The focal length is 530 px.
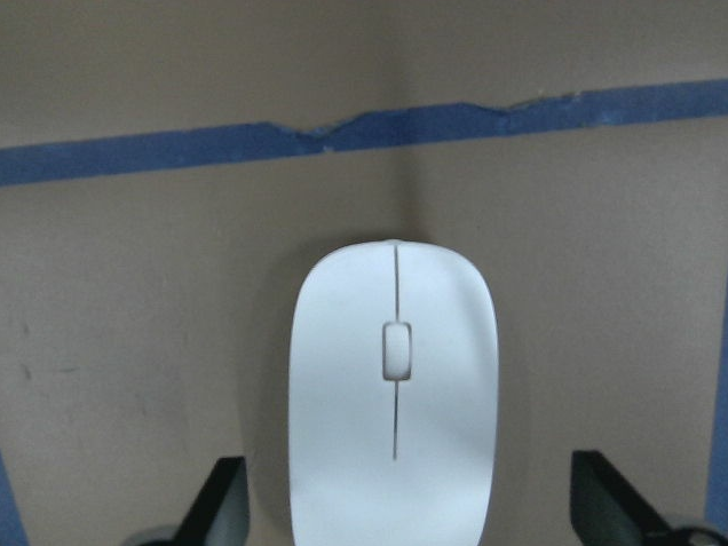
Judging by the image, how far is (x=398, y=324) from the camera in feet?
0.467

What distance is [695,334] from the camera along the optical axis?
0.171 metres

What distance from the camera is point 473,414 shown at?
0.485 ft

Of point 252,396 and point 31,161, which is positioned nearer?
point 31,161

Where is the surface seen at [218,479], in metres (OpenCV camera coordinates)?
(-0.036, 0.051, 0.131)

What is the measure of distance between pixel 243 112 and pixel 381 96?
3.8 centimetres

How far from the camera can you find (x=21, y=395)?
165mm

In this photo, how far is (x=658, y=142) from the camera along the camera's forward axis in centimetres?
15.3

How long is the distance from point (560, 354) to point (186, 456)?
0.125 meters

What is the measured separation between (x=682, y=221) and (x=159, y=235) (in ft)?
0.510

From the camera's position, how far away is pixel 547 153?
15.3 cm

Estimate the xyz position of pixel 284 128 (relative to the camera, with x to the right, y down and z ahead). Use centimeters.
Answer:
(-2.2, -4.0, 14.8)

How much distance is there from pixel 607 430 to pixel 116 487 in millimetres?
165

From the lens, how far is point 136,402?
168 mm

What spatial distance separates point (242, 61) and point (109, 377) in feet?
0.337

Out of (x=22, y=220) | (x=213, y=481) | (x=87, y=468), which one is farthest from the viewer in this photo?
(x=87, y=468)

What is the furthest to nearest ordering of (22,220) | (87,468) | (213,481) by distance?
(87,468) > (22,220) > (213,481)

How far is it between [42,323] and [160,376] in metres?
0.038

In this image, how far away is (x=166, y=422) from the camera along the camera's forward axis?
0.170 metres

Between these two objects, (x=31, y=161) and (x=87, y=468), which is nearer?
(x=31, y=161)

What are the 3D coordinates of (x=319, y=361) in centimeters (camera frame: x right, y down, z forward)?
(-1.2, 2.4, 14.4)

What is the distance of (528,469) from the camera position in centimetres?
18.1
